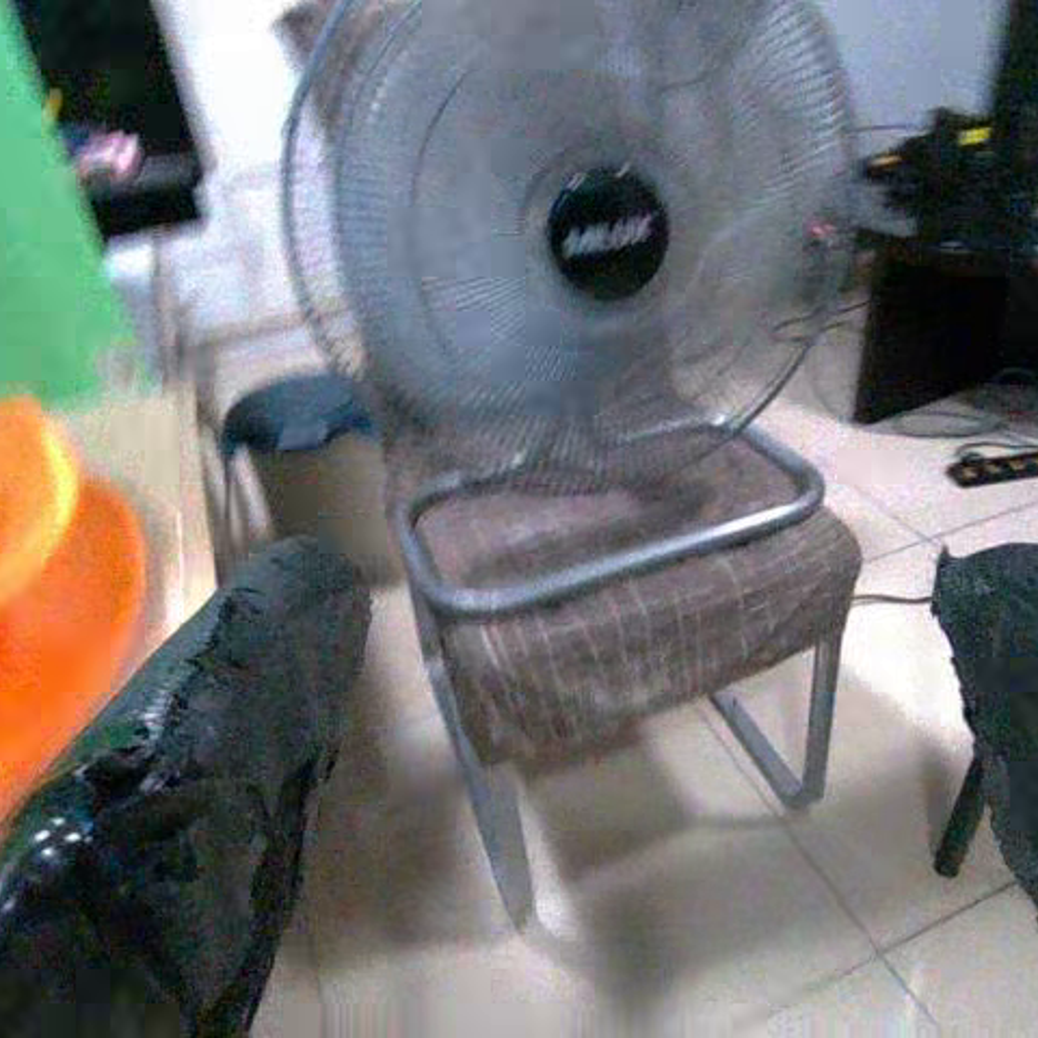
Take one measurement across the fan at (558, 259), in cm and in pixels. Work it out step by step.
Physical size ≈ 43.2 cm
Edges: (290, 259), (848, 259)
Apparent size = 848 - 290 = 558 px
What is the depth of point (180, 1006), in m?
0.065
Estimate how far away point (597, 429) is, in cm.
77.2
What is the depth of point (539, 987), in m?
0.854
